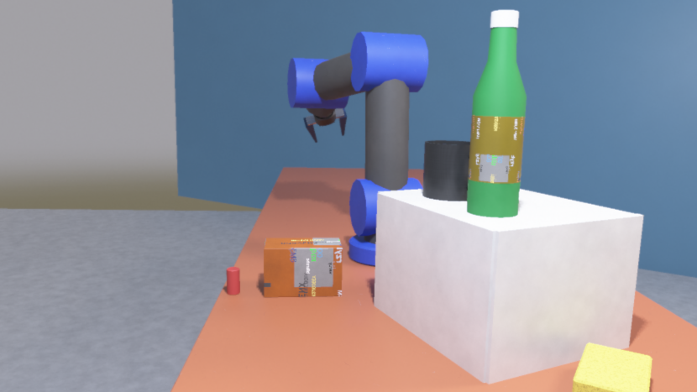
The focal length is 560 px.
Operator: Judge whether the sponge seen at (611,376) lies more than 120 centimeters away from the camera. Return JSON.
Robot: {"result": false}
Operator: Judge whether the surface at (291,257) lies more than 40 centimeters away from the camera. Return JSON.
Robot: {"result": true}
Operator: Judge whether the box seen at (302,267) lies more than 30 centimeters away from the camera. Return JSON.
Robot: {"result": true}
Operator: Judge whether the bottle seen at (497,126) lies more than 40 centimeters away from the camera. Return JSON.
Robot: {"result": true}
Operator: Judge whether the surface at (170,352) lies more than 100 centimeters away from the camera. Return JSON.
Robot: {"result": true}
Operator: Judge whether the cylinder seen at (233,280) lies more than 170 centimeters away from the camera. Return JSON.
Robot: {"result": false}
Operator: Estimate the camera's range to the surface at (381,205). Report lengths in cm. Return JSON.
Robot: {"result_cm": 77.9}
